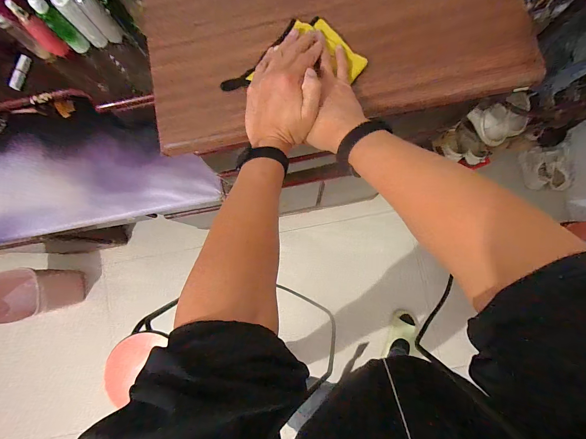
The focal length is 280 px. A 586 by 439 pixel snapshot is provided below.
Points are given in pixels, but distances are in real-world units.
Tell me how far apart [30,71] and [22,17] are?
152mm

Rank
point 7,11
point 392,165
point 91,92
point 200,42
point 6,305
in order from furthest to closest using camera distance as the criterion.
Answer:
point 6,305 → point 91,92 → point 7,11 → point 200,42 → point 392,165

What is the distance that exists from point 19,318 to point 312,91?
1548 millimetres

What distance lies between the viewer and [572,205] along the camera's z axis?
122.0 centimetres

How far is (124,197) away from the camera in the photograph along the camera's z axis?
86.6 cm

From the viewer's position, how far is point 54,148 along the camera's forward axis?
93.7 centimetres

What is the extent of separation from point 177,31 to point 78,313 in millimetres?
1486

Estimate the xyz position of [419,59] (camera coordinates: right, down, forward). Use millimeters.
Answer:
(198, -248, 449)

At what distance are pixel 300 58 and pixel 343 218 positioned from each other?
941 millimetres

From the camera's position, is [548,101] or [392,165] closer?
[392,165]

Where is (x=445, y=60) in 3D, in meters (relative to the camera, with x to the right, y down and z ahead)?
(0.231, -0.239, 0.436)

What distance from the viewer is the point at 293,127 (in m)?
0.38

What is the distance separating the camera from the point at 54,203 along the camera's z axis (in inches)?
39.98

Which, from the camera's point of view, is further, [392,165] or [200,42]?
[200,42]

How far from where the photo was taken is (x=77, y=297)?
136.1 cm

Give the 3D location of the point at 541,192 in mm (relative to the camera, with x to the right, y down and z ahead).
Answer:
(1146, -122, 1309)

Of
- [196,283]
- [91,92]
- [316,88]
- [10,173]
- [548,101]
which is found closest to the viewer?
[196,283]

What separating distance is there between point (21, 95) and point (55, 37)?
0.734ft

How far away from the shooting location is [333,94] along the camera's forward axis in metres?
0.39

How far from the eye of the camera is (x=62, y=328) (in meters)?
1.32

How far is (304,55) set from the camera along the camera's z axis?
0.40m

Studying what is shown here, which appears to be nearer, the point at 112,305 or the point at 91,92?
the point at 91,92

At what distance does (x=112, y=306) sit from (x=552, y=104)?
2.16 metres
